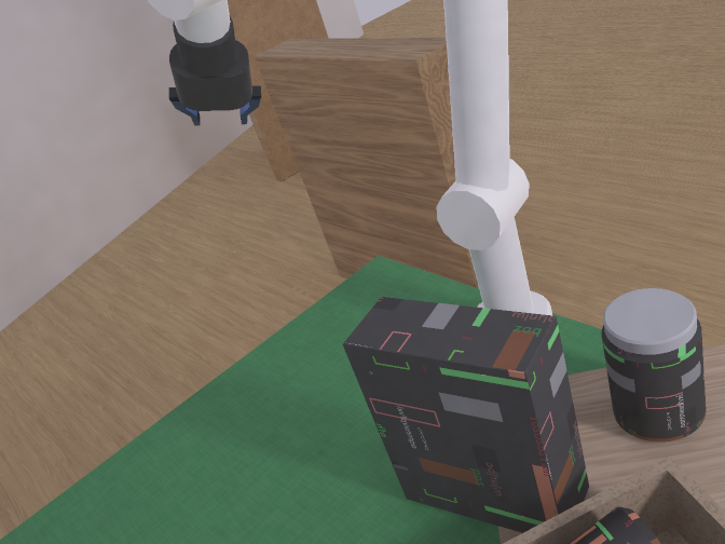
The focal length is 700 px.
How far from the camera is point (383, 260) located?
3.550 feet

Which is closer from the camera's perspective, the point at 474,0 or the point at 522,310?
the point at 474,0

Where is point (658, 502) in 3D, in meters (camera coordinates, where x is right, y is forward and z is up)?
(0.239, 0.549, -0.186)

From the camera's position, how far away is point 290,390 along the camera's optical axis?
2.915ft

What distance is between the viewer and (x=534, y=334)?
51.8 centimetres

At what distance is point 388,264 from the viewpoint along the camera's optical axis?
3.500 feet

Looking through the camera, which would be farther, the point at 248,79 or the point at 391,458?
the point at 248,79

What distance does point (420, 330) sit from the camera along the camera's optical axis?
0.56 m

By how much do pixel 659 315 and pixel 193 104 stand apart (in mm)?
562

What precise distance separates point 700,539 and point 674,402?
0.12 m

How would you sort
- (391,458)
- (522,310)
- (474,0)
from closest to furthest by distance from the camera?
(474,0), (391,458), (522,310)

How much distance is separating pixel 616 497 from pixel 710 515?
6.7cm

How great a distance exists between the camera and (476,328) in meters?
0.55

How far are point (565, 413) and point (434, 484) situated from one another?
0.15m

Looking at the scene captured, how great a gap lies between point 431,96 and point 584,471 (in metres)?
1.18

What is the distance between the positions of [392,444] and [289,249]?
220.1 centimetres

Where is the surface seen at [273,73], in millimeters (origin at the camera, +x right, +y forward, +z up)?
(-261, 2074, 582)

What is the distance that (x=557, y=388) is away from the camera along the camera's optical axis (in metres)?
0.54

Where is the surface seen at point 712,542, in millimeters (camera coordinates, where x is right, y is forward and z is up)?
(263, 509, -203)

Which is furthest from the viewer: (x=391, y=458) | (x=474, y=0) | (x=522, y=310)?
(x=522, y=310)

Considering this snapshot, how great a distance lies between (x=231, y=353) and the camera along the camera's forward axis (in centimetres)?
231.8

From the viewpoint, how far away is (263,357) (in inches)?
37.99
